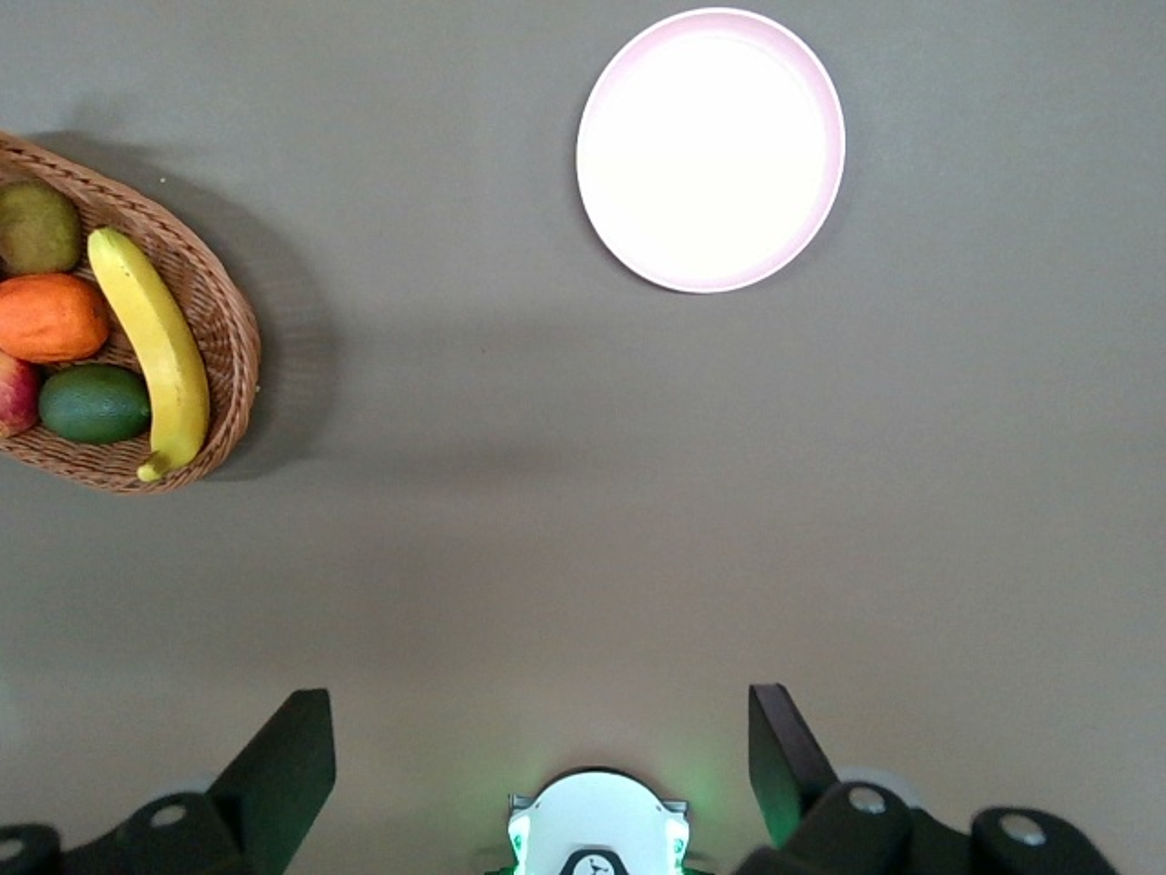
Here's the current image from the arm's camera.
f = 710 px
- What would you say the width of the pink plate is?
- 19.6 centimetres.
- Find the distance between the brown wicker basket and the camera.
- 59.3 centimetres.
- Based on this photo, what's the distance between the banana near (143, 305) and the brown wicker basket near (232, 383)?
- 8.9 centimetres.
